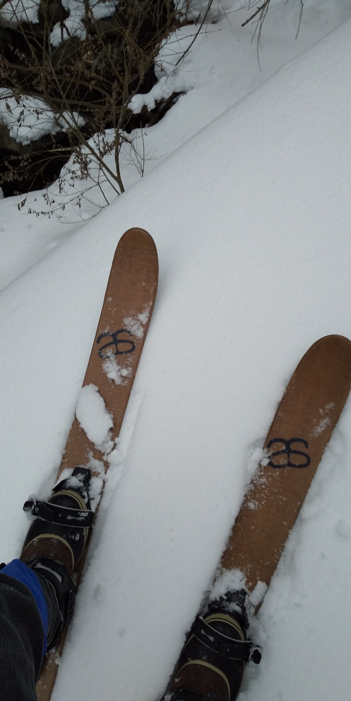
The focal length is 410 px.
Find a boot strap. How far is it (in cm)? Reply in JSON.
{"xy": [59, 514], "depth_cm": 65.6}
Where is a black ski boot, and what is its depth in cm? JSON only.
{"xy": [59, 545], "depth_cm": 65.2}
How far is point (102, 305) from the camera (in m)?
0.78
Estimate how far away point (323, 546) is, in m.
0.62
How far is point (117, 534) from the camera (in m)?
0.68
